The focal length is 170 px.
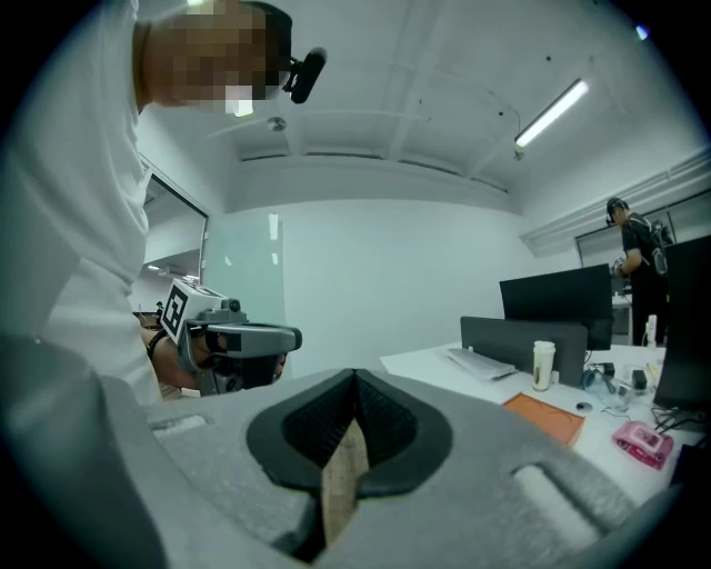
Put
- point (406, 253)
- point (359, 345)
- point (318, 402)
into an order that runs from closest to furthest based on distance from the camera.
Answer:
point (318, 402) → point (359, 345) → point (406, 253)

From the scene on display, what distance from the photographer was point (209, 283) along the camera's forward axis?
1550mm

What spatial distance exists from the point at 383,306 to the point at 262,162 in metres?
2.813

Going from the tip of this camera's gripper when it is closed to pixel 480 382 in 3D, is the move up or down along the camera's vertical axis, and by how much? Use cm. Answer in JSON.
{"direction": "down", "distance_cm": 41.5}

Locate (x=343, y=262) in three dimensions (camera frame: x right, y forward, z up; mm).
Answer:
(-150, 1928, 238)

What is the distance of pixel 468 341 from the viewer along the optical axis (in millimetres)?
1010

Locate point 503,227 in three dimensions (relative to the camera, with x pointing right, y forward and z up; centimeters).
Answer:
(271.4, 243.8, 103.9)

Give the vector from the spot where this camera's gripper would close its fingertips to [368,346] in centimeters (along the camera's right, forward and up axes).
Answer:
(13.6, 170.7, -64.9)

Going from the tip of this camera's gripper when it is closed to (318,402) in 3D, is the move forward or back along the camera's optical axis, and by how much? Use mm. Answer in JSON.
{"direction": "back", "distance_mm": 38}

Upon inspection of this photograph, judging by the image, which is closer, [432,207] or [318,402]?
[318,402]

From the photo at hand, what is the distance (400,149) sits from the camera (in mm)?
2126

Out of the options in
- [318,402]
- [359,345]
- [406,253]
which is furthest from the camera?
[406,253]

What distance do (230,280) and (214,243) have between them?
51.5cm

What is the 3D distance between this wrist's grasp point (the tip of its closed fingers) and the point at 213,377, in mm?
210

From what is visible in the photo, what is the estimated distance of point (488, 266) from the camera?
2.210 meters

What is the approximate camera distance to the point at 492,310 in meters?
2.098

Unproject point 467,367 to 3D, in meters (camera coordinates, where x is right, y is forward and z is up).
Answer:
(0.605, 0.771, -0.460)

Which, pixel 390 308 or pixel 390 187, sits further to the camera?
pixel 390 187

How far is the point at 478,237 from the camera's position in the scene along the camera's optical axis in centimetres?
228.0

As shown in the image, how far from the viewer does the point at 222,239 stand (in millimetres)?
1652

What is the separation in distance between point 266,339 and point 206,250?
7.296ft

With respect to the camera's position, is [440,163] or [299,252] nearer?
[299,252]

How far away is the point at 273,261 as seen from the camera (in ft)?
5.799

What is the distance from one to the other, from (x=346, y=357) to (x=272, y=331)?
176.3cm

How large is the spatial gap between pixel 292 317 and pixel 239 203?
1.774 meters

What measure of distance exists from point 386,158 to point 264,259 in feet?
7.885

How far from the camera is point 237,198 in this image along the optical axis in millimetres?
1965
